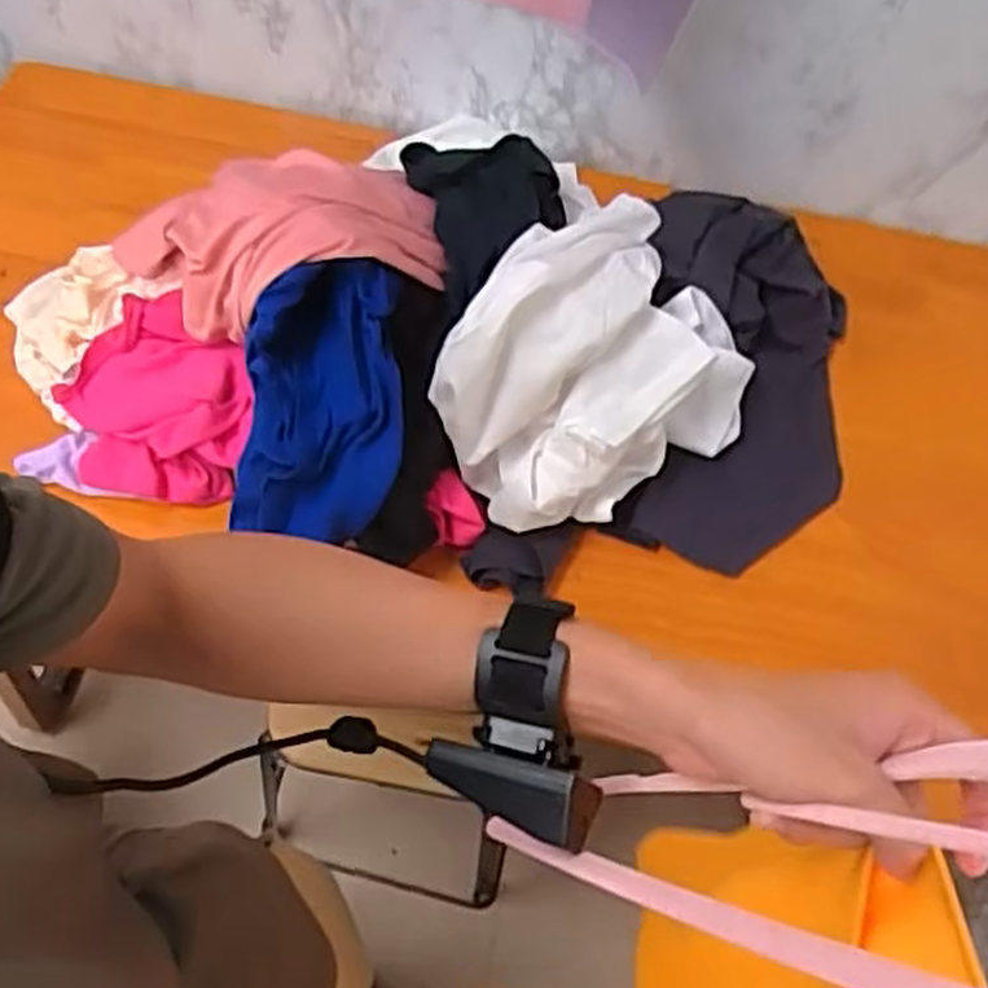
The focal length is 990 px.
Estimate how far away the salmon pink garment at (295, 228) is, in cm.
80.9
